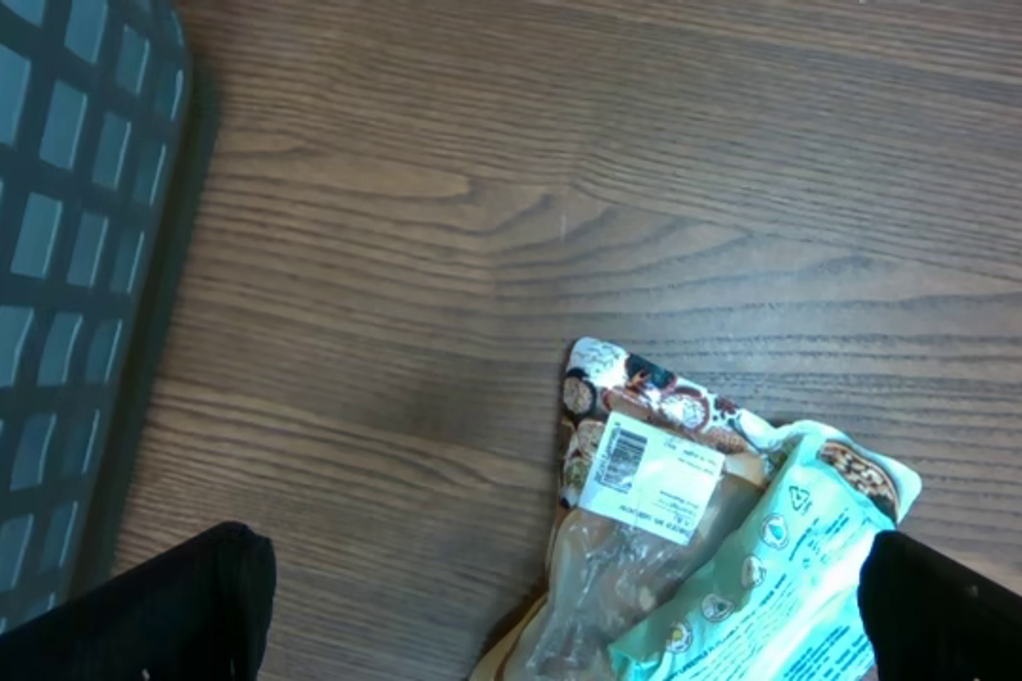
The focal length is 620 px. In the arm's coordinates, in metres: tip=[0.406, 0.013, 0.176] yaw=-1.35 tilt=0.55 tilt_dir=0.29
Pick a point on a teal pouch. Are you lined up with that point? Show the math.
Teal pouch: at (782, 566)
Going straight down, the gripper lands at: (572, 462)
Gap right in the image ≈ 0.078 m
Gap up in the image ≈ -0.035 m
Image right, in the arm's axes = (cos(yaw), sin(yaw)) = (cos(-1.35), sin(-1.35)) = (0.219, -0.976)
Image up, in the arm's axes = (-sin(yaw), cos(yaw)) = (0.976, 0.219)
Move = gap right · image right + gap up · image up = 0.078 · (0.219, -0.976) + (-0.035) · (0.976, 0.219) = (-0.017, -0.084) m
Goal = tip + move = (0.406, 0.013) + (-0.017, -0.084) = (0.389, -0.071) m
Length of the move = √((-0.017)² + (-0.084)²) = 0.086 m
Lined up (within 0.02 m)? 0.086 ≥ 0.02, so no
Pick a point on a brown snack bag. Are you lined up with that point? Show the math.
Brown snack bag: at (642, 471)
Going straight down, the gripper lands at: (572, 462)
Gap right in the image ≈ 0.028 m
Gap up in the image ≈ -0.002 m
Image right, in the arm's axes = (cos(yaw), sin(yaw)) = (cos(-1.35), sin(-1.35)) = (0.219, -0.976)
Image up, in the arm's axes = (-sin(yaw), cos(yaw)) = (0.976, 0.219)
Move = gap right · image right + gap up · image up = 0.028 · (0.219, -0.976) + (-0.002) · (0.976, 0.219) = (0.004, -0.028) m
Goal = tip + move = (0.406, 0.013) + (0.004, -0.028) = (0.410, -0.015) m
Length of the move = √(0.004² + (-0.028)²) = 0.028 m
Lined up (within 0.02 m)? 0.028 ≥ 0.02, so no
